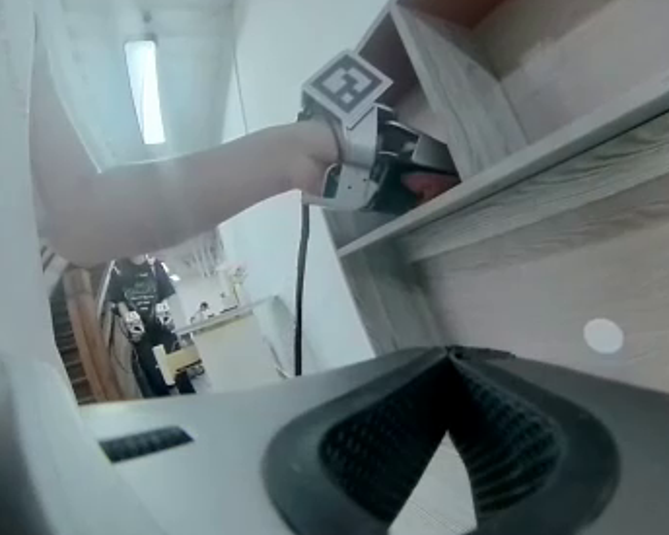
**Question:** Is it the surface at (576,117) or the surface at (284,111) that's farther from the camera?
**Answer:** surface at (284,111)

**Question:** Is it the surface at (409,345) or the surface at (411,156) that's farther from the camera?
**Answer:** surface at (409,345)

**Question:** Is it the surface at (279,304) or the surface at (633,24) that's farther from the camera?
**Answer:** surface at (279,304)

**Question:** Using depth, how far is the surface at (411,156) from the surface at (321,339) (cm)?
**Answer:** 116.1

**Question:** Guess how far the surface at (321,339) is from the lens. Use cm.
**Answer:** 134.5

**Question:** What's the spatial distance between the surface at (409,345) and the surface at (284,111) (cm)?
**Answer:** 85.9

